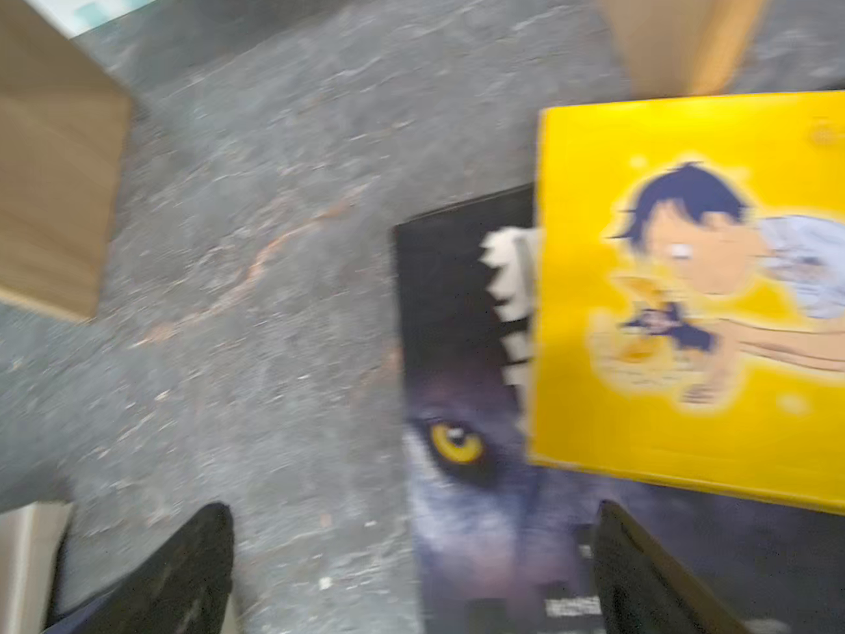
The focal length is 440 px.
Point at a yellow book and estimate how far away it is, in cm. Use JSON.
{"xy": [793, 315], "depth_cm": 15.3}
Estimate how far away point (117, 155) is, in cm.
35.6
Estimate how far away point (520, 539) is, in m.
0.164
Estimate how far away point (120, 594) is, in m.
0.070
